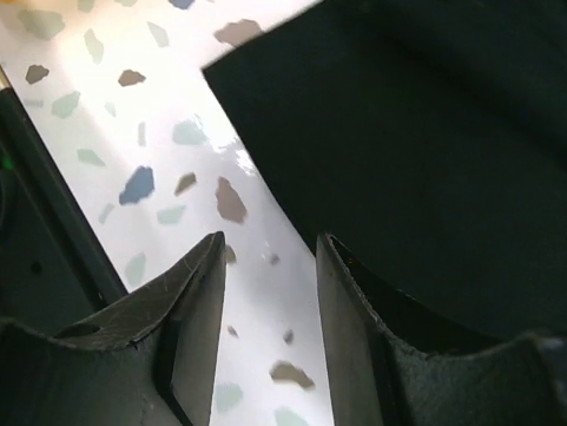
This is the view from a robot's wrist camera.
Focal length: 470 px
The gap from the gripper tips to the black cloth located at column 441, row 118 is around 9.0 cm.
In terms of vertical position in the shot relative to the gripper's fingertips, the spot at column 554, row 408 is further down.
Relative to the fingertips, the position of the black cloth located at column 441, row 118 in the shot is higher.
